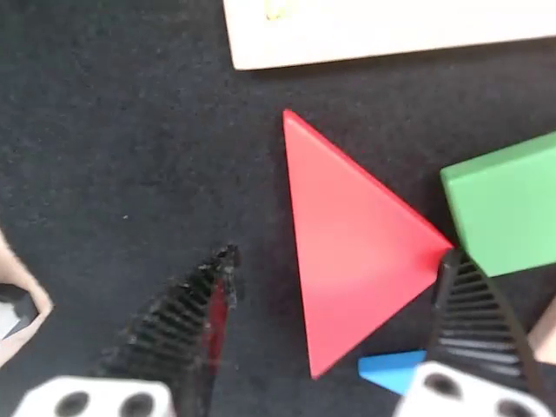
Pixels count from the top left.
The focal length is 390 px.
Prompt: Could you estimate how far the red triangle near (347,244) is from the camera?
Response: ~0.118 metres

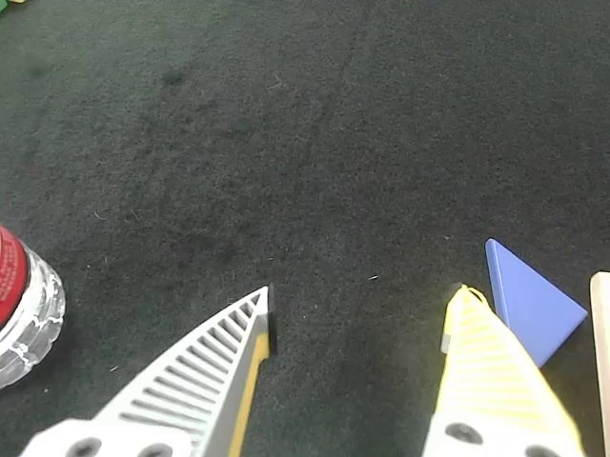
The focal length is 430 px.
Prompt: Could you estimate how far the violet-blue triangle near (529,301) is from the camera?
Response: ~0.175 metres

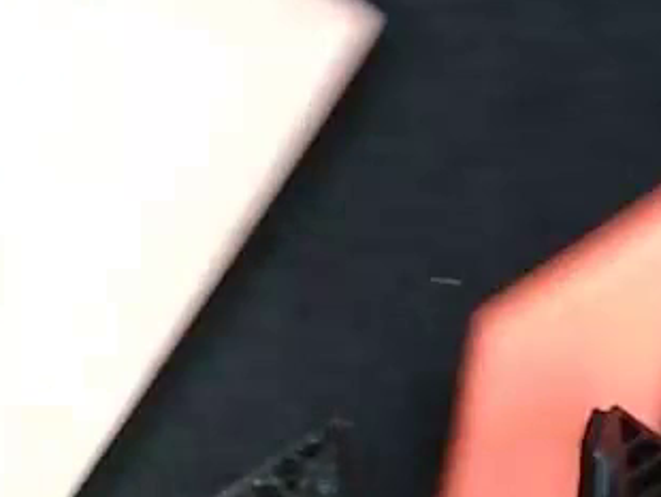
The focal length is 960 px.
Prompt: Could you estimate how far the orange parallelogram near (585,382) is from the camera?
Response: ~0.128 metres

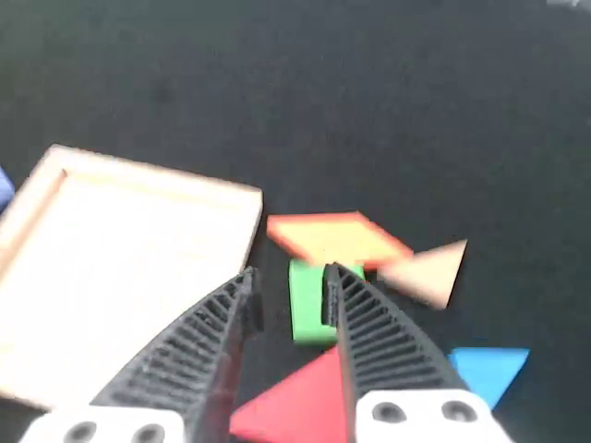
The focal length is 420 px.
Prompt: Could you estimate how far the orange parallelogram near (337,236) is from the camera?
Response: ~0.211 metres

